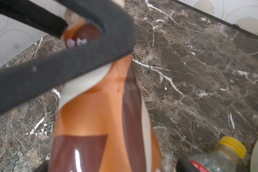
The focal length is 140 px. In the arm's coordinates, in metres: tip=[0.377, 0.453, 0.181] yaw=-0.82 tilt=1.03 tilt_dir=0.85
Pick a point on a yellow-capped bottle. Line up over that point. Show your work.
Yellow-capped bottle: pixel (222, 166)
Where the gripper would land: (114, 166)
Gap right in the picture ≈ 0.117 m
Gap up in the picture ≈ 0.005 m
Picture right, in the arm's axes = (cos(yaw), sin(yaw)) = (cos(-0.82), sin(-0.82)) = (0.682, -0.731)
Picture up, in the arm's axes = (-sin(yaw), cos(yaw)) = (0.731, 0.682)
Move = gap right × picture right + gap up × picture up = 0.117 × (0.682, -0.731) + 0.005 × (0.731, 0.682) = (0.083, -0.082) m
Goal = tip + move = (0.377, 0.453) + (0.083, -0.082) = (0.460, 0.371) m
Length of the move = √(0.083² + (-0.082)²) = 0.117 m
Lined up to begin with (within 0.02 m)? 0.117 ≥ 0.02, so no
